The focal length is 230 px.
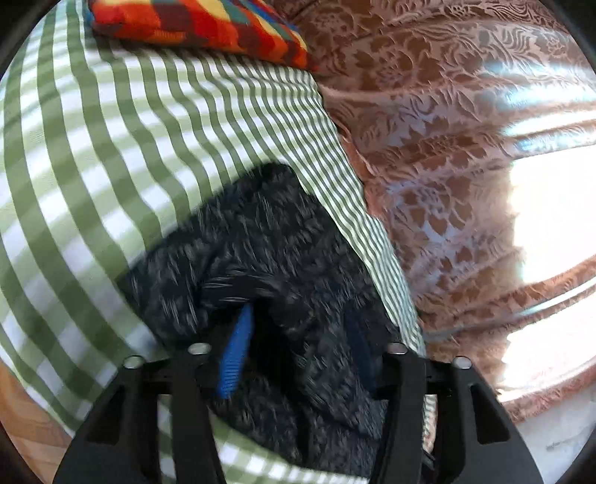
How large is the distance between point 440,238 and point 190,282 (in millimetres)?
563

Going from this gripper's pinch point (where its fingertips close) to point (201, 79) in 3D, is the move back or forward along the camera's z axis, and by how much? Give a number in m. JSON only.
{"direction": "forward", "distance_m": 0.038}

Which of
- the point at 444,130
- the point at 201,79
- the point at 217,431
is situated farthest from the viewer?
the point at 444,130

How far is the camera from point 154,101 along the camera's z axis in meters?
0.12

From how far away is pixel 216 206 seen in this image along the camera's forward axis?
15.0 cm

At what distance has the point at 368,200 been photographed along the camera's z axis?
0.44 metres

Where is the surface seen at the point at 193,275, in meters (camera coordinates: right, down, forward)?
(-0.057, 0.015, 0.116)

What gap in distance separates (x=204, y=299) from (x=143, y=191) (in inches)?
2.91

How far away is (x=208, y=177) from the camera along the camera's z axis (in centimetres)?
15.8

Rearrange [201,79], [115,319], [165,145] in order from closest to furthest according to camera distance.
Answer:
[115,319], [165,145], [201,79]

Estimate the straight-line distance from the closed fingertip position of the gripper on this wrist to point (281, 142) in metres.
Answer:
0.22

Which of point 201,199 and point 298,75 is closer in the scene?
point 201,199

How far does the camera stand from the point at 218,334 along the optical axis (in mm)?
87

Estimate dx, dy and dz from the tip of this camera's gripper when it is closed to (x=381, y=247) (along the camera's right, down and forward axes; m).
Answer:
(0.172, -0.038, 0.327)

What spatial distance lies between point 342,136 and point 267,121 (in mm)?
246

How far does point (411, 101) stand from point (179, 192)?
423 mm

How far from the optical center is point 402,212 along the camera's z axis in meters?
0.53

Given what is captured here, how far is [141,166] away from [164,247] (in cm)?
5.5

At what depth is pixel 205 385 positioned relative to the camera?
0.06 metres

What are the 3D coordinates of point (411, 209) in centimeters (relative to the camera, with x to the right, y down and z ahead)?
(27.7, -9.7, 51.3)

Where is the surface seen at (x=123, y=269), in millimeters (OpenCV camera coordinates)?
(-90, 11, 93)

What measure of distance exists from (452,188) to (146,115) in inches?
22.23

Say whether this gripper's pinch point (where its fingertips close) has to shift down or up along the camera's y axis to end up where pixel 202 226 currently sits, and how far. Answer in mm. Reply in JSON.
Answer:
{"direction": "up", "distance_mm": 49}

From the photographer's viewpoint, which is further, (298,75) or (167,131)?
(298,75)

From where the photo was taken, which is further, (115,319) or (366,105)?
(366,105)

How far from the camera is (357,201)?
1.347 feet

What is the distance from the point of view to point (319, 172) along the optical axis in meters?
0.33
